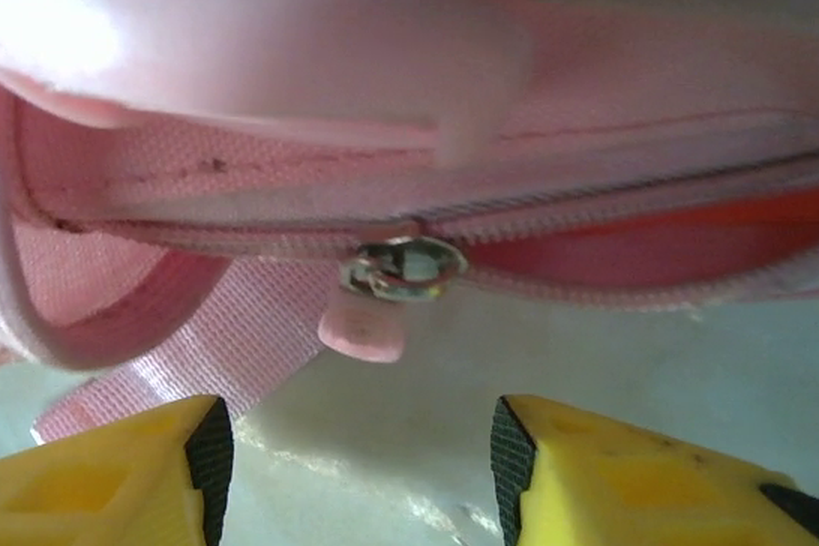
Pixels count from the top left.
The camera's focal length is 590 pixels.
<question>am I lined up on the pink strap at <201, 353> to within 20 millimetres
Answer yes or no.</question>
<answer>no</answer>
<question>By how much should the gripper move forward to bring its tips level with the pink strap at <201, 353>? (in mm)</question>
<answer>30 millimetres</answer>
